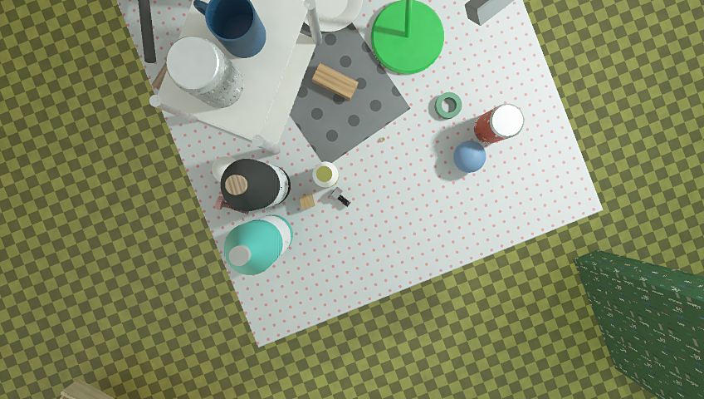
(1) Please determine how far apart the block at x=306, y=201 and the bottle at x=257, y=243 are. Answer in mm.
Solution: Around 256 mm.
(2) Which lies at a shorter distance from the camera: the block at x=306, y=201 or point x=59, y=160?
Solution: The block at x=306, y=201 is nearer.
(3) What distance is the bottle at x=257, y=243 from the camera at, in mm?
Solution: 743 mm or so.
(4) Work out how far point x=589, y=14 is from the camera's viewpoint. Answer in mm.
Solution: Point x=589, y=14 sits about 1945 mm away.
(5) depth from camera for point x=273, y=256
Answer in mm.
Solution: Maybe 776 mm.
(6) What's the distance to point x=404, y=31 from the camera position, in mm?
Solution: About 965 mm from the camera.
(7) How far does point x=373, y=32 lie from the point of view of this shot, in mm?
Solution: 984 mm from the camera.
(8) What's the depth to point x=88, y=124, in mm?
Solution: Roughly 1946 mm from the viewpoint.
